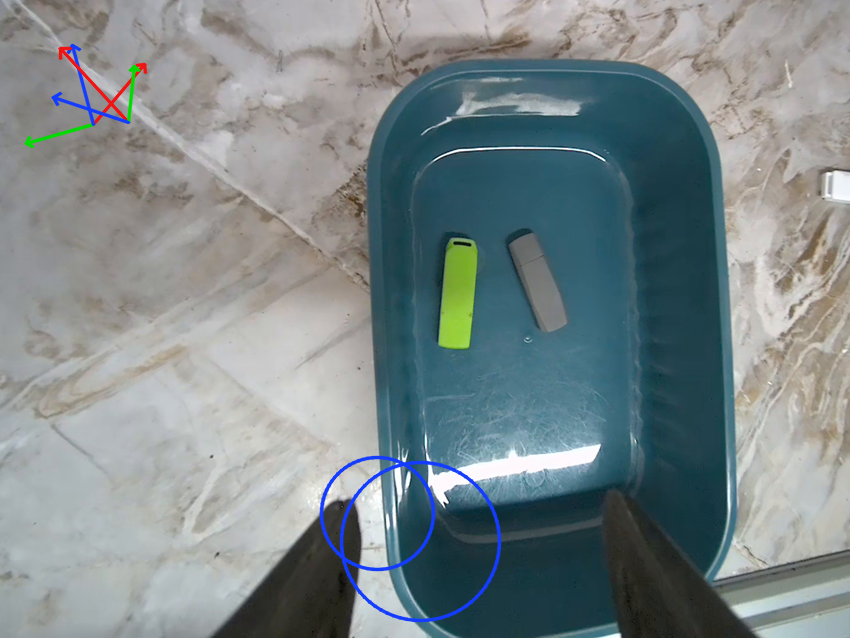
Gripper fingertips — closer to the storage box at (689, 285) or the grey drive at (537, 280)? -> It's the grey drive.
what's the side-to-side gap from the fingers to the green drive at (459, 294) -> It's 1.4 cm to the left.
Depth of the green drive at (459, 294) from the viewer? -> Around 22.9 cm.
